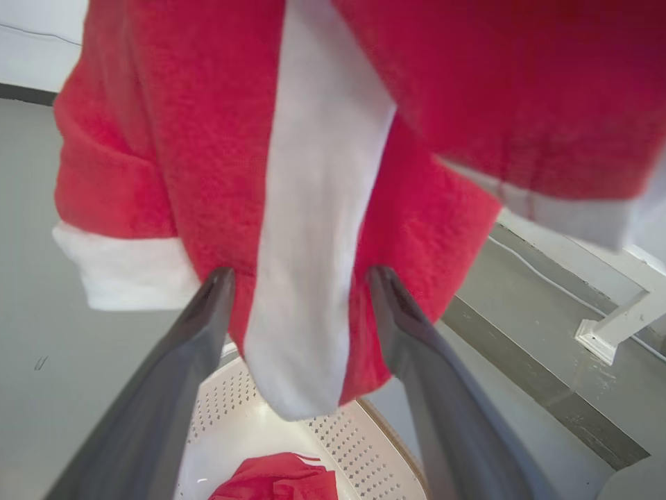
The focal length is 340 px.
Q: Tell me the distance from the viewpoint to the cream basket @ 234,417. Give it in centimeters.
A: 47.6 cm
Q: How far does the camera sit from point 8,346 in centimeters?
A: 43.7 cm
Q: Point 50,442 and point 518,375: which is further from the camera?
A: point 518,375
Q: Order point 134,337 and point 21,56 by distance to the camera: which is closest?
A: point 134,337
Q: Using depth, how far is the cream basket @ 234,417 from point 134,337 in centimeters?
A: 20.8 cm
